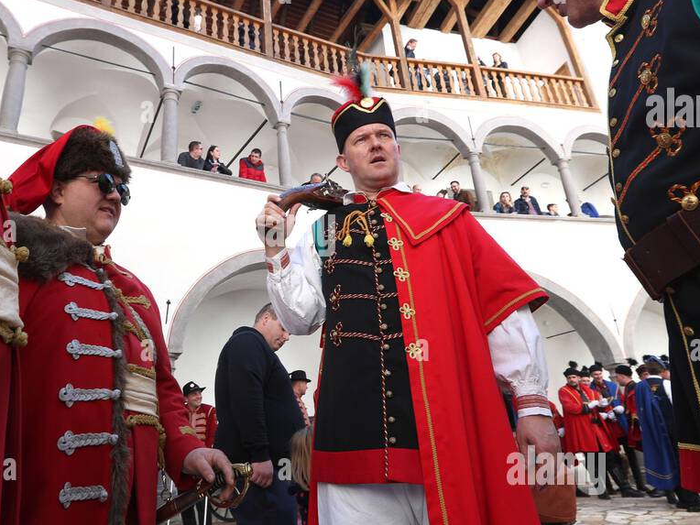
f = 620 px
true distance the white embroidered shirt sleeve seen at (x=298, y=288) to the man wearing sunglasses seen at (x=82, y=410):
0.8 metres.
the white embroidered shirt sleeve seen at (x=298, y=288) camera distance:
1.9 metres.
the man wearing sunglasses seen at (x=82, y=410) camera range:
1.5 metres.
